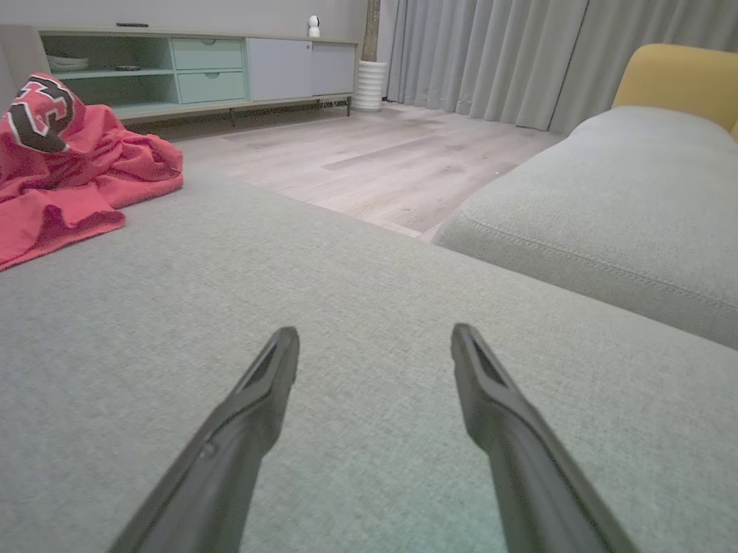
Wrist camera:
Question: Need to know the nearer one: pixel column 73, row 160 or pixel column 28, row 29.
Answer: Pixel column 73, row 160 is in front.

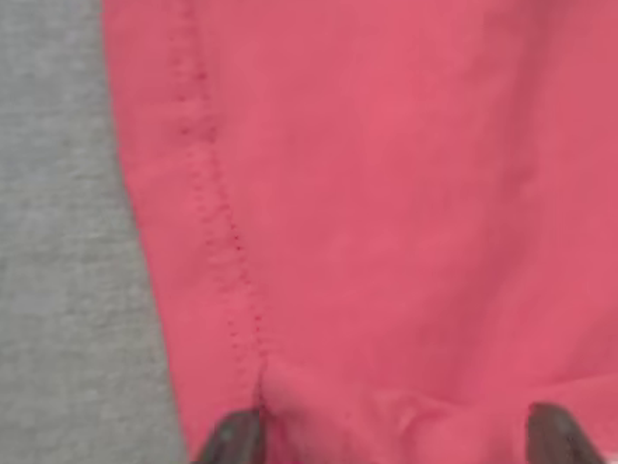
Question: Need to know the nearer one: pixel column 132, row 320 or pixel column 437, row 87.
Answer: Pixel column 132, row 320 is in front.

